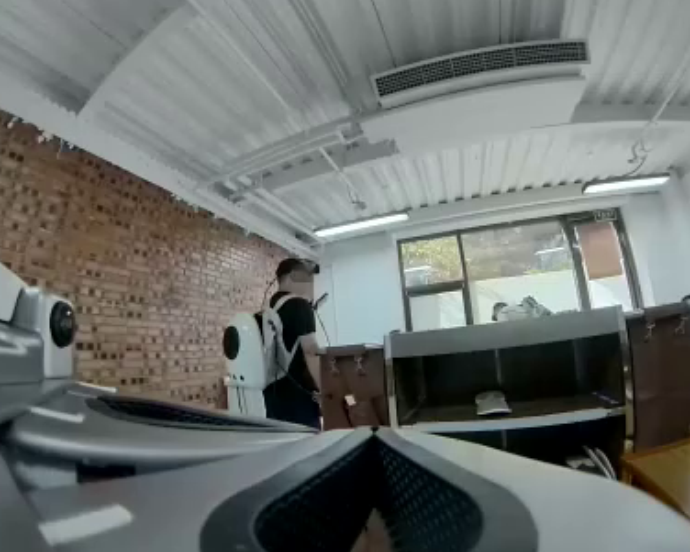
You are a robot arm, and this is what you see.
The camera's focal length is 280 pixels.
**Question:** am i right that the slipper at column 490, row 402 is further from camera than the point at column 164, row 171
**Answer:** Nope.

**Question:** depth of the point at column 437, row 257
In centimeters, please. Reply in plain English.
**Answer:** It's about 393 cm away.

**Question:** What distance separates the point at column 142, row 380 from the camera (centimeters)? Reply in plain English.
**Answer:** Estimated at 176 cm.

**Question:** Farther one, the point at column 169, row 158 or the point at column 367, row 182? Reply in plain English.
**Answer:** The point at column 367, row 182 is the farther one.

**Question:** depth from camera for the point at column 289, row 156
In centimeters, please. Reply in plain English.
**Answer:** It's roughly 223 cm from the lens.

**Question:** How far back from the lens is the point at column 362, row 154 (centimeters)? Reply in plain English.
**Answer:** Depth: 250 cm.

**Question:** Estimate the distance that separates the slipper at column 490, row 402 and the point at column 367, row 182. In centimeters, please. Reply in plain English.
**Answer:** Approximately 280 cm.

